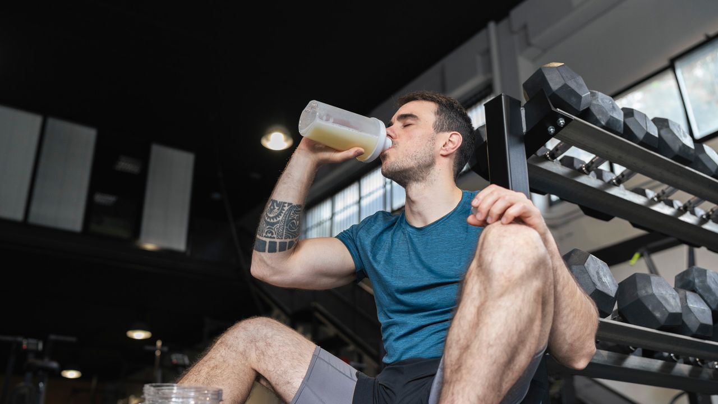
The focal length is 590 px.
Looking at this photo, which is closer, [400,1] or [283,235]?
[283,235]

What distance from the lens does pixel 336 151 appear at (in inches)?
54.4

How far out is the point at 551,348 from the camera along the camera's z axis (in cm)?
100

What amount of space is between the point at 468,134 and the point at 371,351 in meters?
3.21

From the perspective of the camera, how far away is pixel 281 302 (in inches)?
234

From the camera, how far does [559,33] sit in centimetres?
390

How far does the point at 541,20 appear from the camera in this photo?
13.0 ft

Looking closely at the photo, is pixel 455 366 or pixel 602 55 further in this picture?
pixel 602 55

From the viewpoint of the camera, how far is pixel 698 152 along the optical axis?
5.49 ft

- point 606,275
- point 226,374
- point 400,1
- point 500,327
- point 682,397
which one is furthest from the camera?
point 400,1

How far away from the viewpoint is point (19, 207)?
17.2ft

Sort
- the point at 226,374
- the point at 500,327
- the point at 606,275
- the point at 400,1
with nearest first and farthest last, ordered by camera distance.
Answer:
the point at 500,327 < the point at 226,374 < the point at 606,275 < the point at 400,1

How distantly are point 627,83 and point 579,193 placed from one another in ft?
8.83

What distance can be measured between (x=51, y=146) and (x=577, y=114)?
530 cm

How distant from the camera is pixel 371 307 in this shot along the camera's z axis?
4.91 meters

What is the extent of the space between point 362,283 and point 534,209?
344 centimetres

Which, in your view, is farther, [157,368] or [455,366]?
[157,368]

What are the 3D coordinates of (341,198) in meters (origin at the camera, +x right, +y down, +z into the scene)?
(-0.18, -0.03, 6.09)

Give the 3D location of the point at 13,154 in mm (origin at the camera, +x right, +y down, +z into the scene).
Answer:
(-3054, -419, 5250)

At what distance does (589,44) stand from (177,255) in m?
4.37

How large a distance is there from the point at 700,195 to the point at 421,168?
33.1 inches

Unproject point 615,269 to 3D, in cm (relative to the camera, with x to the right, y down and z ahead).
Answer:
(156, 41, 362)

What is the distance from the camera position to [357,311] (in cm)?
487
